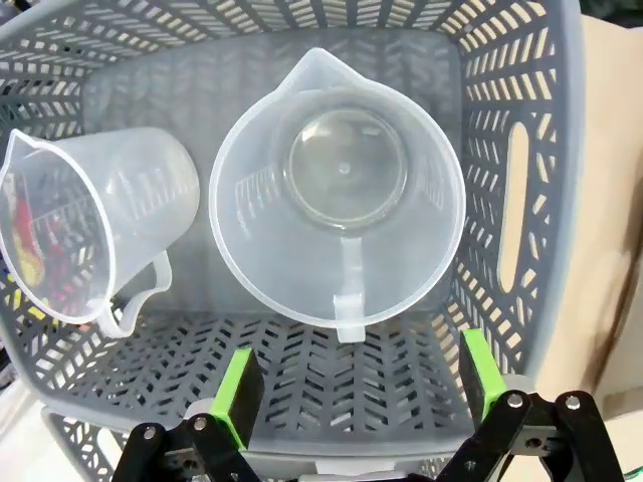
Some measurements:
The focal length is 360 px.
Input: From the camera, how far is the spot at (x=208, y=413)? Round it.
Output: 4in
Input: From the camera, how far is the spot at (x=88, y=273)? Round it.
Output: 7in
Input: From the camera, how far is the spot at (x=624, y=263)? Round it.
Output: 10in
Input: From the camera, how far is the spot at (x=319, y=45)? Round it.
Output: 8in
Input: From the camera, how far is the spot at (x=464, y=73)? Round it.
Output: 8in
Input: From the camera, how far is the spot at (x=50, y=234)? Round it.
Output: 7in
